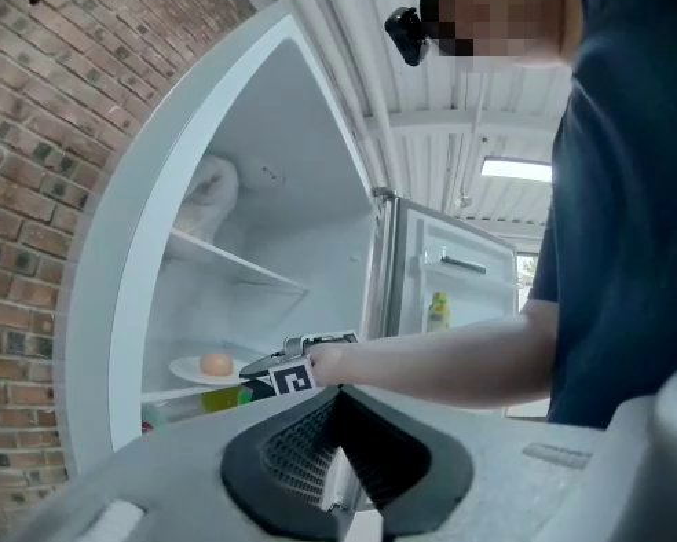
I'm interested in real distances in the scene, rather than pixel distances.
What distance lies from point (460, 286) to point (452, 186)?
2339mm

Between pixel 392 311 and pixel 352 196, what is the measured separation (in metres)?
0.280

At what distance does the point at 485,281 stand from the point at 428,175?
2.196 m

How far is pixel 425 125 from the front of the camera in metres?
1.426

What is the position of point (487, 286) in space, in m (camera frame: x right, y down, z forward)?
(0.427, 0.040, 0.515)

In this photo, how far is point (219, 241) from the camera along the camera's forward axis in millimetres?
564

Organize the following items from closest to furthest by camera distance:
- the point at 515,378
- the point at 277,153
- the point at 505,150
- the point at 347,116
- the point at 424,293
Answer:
1. the point at 515,378
2. the point at 277,153
3. the point at 424,293
4. the point at 347,116
5. the point at 505,150

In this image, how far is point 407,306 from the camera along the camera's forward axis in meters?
0.443

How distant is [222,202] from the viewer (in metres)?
0.366

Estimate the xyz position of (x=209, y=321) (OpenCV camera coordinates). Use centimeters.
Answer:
(-37.6, 14.2, 54.2)

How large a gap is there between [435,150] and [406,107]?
1.913 ft

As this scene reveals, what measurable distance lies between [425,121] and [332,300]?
1.746 m

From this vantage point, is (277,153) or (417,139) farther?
(417,139)

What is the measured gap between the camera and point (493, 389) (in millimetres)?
160

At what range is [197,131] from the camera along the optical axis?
0.107 meters

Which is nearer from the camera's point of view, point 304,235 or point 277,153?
point 277,153

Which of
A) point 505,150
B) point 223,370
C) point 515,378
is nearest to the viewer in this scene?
point 515,378

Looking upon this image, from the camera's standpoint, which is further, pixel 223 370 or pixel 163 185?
pixel 223 370

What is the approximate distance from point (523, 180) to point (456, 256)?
2.449 metres

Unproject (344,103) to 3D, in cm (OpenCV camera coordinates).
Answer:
(3.5, -114.6, 121.9)

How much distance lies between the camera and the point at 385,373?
198mm

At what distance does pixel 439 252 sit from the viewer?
17.86 inches

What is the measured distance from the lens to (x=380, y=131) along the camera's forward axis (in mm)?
1383
